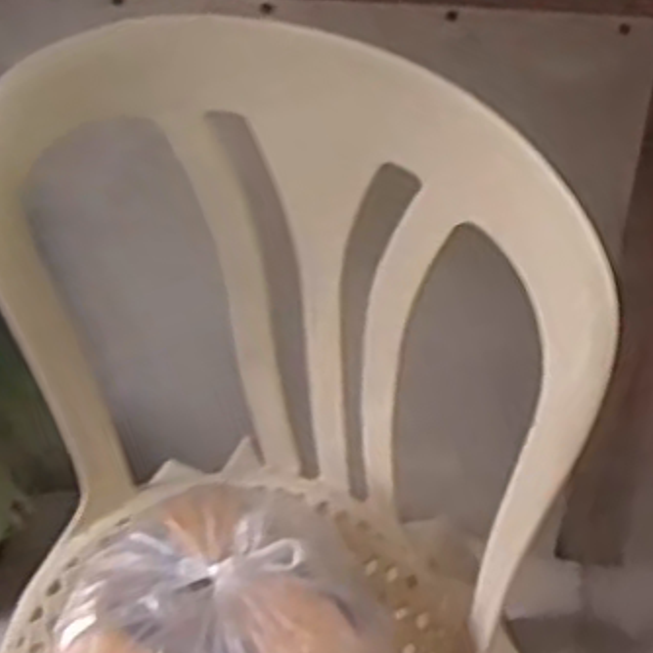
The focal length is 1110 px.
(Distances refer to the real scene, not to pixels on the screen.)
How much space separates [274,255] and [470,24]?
7.67 inches

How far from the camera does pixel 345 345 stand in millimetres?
804

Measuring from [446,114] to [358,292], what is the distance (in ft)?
0.565

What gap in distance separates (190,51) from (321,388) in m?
0.291

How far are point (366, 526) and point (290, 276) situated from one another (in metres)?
0.266

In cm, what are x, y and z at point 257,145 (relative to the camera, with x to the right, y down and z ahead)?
(-4.3, -11.2, 69.5)

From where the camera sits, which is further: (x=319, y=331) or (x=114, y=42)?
(x=319, y=331)

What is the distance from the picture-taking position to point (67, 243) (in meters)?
0.974

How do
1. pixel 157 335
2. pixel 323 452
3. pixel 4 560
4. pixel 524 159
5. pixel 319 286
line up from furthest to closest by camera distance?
pixel 4 560
pixel 157 335
pixel 323 452
pixel 319 286
pixel 524 159

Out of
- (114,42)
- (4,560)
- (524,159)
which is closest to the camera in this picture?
(524,159)

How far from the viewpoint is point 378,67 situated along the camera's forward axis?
624 mm

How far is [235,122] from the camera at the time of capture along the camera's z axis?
69.0cm

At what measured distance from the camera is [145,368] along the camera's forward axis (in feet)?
3.631

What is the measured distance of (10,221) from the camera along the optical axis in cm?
74.1

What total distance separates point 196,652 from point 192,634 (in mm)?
14

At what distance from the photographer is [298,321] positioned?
0.800 m

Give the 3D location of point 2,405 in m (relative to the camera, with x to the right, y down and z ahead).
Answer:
(-0.330, 0.081, 1.140)

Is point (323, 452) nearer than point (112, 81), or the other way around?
point (112, 81)

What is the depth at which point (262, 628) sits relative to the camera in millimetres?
757

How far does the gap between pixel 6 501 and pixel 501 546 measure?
0.630m

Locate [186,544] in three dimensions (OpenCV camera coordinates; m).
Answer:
(-0.105, 0.164, 0.828)

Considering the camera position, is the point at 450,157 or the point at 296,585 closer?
the point at 450,157

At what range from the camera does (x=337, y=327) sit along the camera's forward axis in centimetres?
79.2
